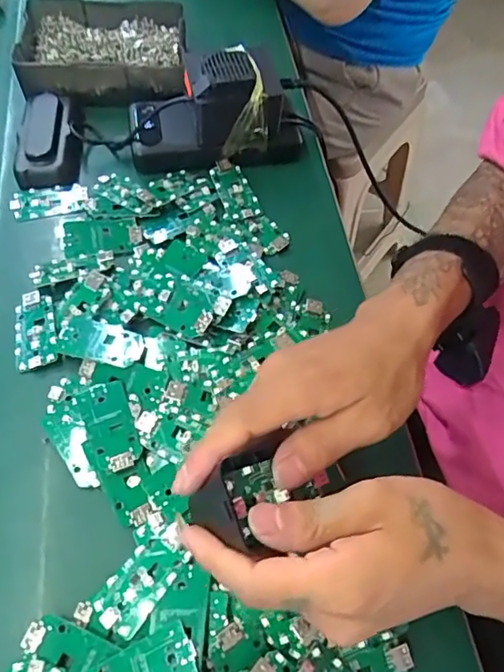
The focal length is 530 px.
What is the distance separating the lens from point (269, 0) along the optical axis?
2.307 feet

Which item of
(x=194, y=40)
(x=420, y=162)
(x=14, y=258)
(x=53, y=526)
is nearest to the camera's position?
(x=53, y=526)

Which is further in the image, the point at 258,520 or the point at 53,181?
the point at 53,181

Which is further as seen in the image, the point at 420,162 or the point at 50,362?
the point at 420,162

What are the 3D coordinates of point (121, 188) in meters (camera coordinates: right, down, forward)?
(-0.116, -0.130, 0.469)

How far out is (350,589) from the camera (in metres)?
0.22

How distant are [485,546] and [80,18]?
0.61m

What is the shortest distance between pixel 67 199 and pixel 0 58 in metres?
0.25

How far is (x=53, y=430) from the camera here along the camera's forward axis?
1.177ft

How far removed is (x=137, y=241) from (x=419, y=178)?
1.31m

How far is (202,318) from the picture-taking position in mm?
380

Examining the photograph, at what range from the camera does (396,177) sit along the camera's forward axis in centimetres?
103.9

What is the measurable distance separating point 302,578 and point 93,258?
30.1 cm

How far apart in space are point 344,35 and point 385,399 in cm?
62.7

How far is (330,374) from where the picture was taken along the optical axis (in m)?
0.26

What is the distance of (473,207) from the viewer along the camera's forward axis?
0.39 metres

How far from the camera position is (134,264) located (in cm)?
42.8

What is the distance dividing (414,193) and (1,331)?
1.40 metres

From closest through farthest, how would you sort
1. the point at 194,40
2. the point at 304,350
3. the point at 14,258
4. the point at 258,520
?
the point at 258,520 → the point at 304,350 → the point at 14,258 → the point at 194,40

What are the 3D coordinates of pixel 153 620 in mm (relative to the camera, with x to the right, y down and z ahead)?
(-55, 158, 294)

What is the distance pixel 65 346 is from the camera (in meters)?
0.38

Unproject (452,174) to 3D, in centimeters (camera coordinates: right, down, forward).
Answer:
(59.4, -47.8, 157.3)

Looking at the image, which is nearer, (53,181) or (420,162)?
(53,181)
